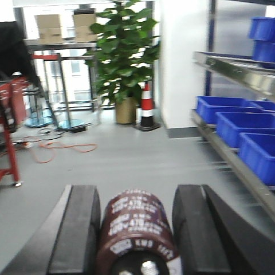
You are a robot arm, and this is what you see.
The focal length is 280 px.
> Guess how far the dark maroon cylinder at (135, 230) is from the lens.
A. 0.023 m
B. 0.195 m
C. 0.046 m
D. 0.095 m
D.
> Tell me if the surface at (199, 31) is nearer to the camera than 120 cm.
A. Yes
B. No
B.
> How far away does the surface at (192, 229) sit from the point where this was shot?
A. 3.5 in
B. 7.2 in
A.
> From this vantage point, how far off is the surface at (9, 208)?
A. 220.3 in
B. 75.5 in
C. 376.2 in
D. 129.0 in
B.
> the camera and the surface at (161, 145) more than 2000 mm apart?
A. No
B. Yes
B.
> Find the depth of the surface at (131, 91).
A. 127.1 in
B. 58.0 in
A.
